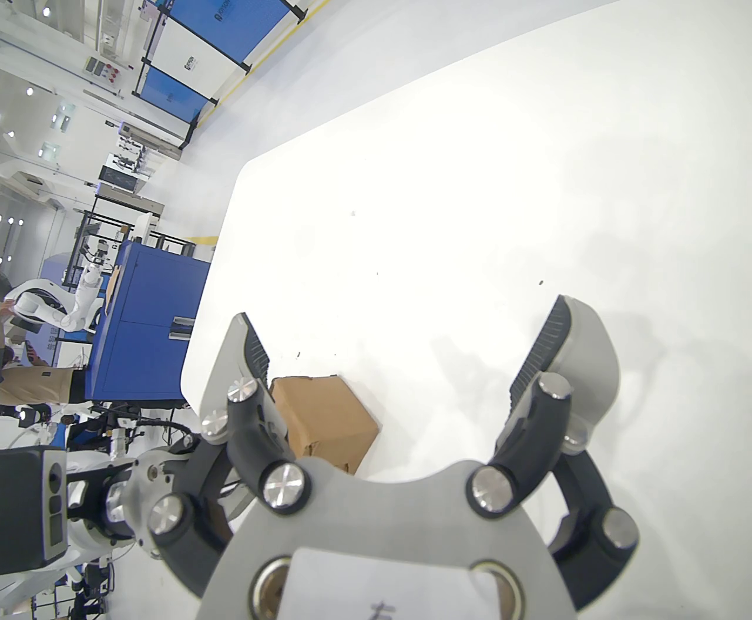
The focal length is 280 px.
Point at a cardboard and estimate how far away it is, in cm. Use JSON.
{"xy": [327, 420], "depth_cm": 23.7}
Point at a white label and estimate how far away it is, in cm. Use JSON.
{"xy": [332, 586], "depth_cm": 4.3}
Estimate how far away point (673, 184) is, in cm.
17.7
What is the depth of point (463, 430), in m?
0.225
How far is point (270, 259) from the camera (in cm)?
50.2
